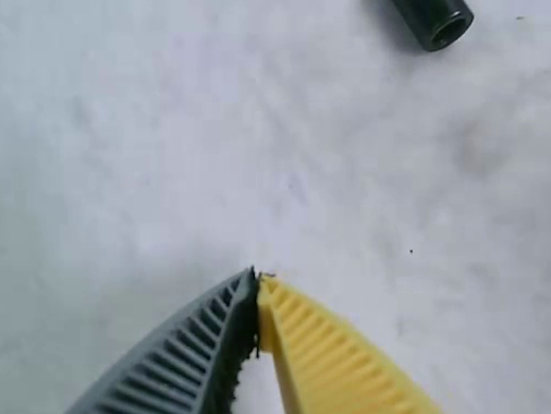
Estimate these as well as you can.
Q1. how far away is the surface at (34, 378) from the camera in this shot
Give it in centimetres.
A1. 15.3 cm

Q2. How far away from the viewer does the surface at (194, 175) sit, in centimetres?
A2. 16.5 cm

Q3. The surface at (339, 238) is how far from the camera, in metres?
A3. 0.154 m

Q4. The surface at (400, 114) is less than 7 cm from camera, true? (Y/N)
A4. N

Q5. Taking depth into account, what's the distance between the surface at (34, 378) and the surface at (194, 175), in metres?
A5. 0.079 m

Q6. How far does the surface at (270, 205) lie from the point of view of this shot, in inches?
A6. 6.3 in

